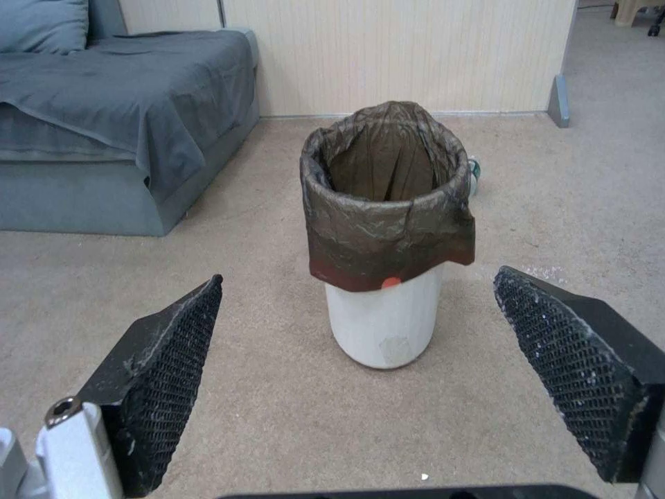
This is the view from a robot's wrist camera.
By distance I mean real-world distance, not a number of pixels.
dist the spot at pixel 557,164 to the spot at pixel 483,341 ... 0.688 m
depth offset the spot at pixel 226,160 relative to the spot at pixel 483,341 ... 0.646 m
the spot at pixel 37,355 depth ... 0.670 m
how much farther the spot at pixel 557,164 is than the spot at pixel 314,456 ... 0.548 m
